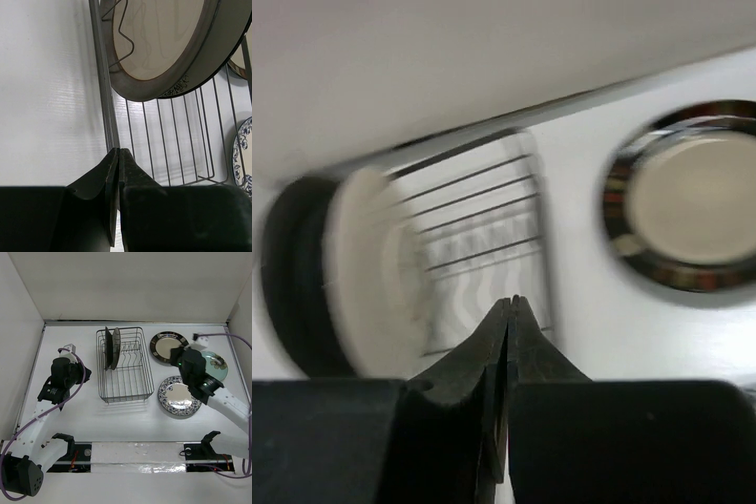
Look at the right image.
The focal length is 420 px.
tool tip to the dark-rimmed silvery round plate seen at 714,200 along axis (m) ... 0.228
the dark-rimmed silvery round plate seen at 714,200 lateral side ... right
